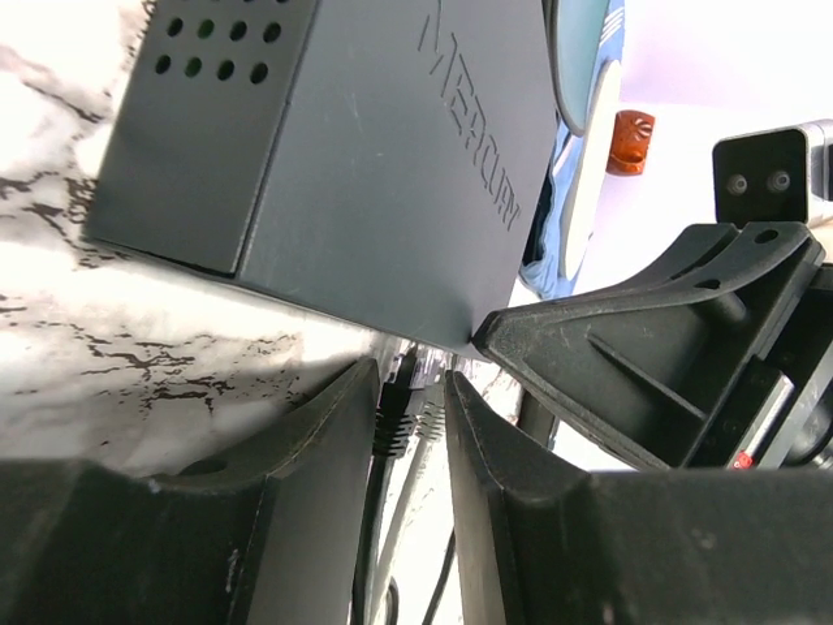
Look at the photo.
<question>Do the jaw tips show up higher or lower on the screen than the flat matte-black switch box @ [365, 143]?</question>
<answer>lower</answer>
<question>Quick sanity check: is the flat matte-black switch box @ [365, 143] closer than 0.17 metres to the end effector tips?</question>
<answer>yep</answer>
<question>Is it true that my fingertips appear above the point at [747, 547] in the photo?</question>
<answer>yep</answer>
